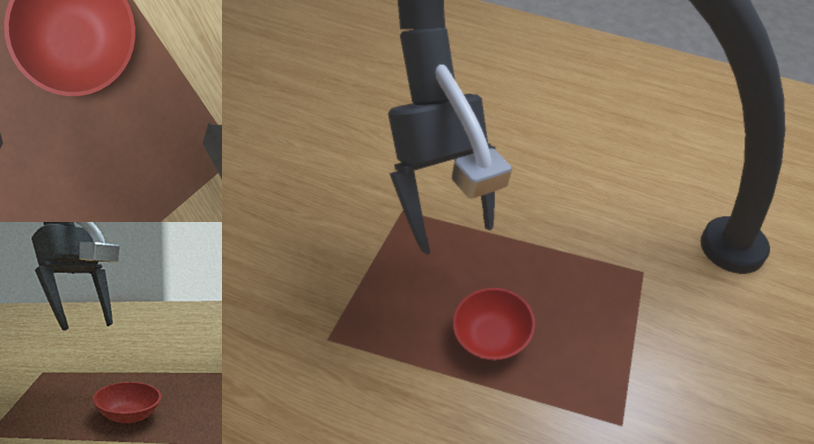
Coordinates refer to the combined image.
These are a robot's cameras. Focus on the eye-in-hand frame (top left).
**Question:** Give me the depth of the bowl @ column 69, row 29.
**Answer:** 197 mm

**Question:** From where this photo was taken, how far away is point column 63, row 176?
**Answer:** 208 mm

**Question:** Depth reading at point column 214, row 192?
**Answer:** 238 mm

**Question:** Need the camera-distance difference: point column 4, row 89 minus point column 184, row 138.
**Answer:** -34 mm

